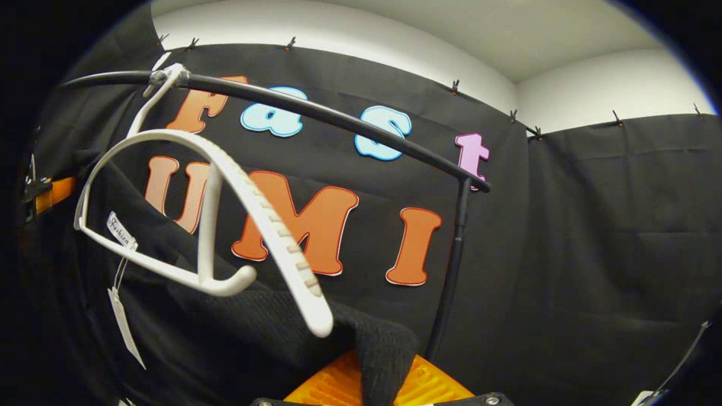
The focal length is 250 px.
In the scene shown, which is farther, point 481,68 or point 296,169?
point 481,68

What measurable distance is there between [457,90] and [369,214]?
83.8 cm

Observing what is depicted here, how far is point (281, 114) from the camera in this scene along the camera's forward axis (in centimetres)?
83.1

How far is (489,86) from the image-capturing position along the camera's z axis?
2049 millimetres

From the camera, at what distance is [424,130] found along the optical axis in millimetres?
928

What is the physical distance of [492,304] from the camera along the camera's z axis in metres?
0.888

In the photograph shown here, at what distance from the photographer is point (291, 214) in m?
0.789

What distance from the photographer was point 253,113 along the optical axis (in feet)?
2.632

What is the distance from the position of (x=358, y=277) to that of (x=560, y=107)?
246.7cm

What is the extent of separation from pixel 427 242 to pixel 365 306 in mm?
349

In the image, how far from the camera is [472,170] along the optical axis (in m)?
0.941

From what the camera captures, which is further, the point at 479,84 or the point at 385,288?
the point at 479,84

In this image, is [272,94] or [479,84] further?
[479,84]

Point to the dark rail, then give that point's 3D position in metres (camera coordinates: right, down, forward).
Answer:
(325, 117), at (-0.036, -0.097, 0.231)

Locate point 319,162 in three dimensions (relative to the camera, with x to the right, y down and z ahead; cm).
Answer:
(-14.5, -16.0, 83.7)

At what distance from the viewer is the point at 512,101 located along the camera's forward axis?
211.1 cm

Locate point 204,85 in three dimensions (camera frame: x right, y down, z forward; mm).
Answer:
(-148, -131, 169)

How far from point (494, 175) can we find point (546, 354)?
3.248 feet
